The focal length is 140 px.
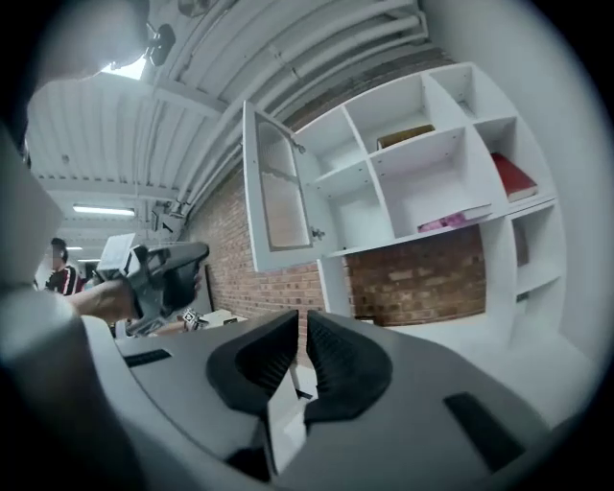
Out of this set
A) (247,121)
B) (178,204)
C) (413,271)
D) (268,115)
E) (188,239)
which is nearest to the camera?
(247,121)

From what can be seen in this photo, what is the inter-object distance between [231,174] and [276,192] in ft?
5.267

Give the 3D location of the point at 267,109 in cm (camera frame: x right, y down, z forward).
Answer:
(-32.6, -111.8, 97.9)

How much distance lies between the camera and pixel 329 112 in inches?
21.49

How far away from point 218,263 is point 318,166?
1794 millimetres

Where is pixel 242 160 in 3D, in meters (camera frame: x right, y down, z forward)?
(-0.743, -0.938, 1.515)

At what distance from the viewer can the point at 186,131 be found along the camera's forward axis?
3.888 ft

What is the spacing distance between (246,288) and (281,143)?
1379 mm

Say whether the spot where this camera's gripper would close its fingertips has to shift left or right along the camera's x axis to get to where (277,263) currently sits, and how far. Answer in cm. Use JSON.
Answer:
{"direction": "left", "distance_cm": 6.9}

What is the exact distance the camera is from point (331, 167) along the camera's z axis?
0.802 meters

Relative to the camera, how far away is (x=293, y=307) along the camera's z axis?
3.516 feet

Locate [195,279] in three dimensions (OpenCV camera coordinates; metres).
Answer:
(-0.199, 0.072, 0.222)

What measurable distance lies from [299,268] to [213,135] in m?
1.452

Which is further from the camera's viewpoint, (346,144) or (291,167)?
(346,144)

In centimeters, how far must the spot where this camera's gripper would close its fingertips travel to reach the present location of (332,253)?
47.5

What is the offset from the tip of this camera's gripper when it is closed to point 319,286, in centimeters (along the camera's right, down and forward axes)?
(10.5, 25.7, 83.7)

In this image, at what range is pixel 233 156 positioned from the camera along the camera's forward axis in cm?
145.3

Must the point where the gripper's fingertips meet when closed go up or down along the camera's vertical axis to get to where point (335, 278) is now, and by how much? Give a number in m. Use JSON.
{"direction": "down", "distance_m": 0.131}

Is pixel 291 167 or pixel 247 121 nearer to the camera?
pixel 247 121

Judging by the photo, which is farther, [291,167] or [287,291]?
[287,291]

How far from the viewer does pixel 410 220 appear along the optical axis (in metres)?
0.587

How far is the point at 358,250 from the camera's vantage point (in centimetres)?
49.7

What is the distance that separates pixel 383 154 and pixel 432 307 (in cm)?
76.3

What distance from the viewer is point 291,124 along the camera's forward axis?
3.586 feet

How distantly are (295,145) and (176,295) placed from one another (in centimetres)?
72.6

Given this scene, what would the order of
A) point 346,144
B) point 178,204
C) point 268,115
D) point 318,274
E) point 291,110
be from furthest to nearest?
point 178,204 → point 291,110 → point 318,274 → point 346,144 → point 268,115

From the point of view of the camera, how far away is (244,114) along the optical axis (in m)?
0.407
